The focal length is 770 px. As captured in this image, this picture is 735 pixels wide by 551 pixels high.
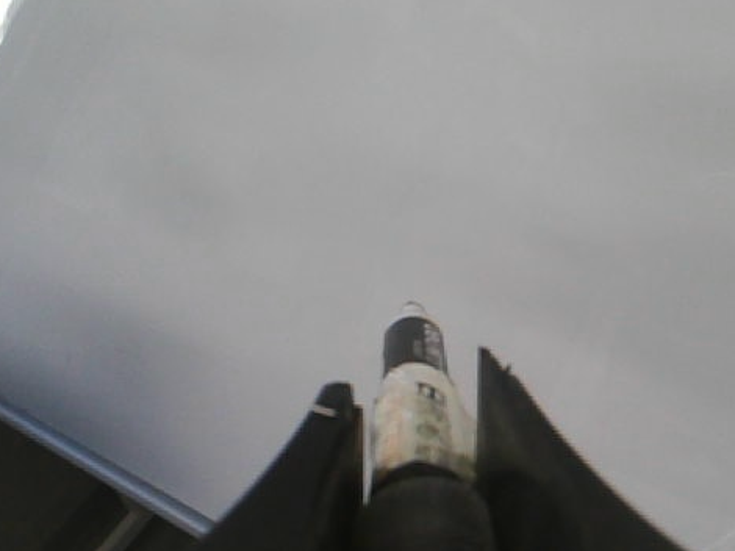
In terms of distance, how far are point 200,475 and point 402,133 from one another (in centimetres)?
27.6

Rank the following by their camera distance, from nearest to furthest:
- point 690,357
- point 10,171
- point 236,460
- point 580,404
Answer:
point 690,357, point 580,404, point 236,460, point 10,171

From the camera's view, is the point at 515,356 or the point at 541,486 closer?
the point at 541,486

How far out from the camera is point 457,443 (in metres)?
0.097

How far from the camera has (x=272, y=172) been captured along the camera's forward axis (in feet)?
1.432

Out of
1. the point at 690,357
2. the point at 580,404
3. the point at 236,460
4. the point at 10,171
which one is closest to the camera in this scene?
the point at 690,357

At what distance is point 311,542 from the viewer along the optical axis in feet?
0.247

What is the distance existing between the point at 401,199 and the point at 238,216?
0.372 feet

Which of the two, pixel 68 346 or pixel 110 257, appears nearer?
pixel 110 257

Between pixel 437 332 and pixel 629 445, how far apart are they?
237mm

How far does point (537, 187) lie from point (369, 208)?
3.74 inches

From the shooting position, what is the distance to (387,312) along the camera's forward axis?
16.30 inches

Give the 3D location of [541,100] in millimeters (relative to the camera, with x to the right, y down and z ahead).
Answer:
(79, -79, 340)

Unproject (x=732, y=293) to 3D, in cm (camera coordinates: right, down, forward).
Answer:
(15.1, 0.7, 31.3)

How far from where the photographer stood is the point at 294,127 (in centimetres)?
42.1

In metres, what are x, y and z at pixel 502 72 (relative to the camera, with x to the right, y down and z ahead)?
(0.062, -0.093, 0.347)

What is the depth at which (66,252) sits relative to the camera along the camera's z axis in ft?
1.807

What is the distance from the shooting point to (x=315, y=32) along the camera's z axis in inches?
15.76

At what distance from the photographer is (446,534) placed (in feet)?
0.267

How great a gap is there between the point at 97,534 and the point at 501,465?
1257mm

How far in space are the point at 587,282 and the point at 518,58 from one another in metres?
0.106

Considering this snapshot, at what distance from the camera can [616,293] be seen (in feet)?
1.117

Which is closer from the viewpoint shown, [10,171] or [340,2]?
[340,2]
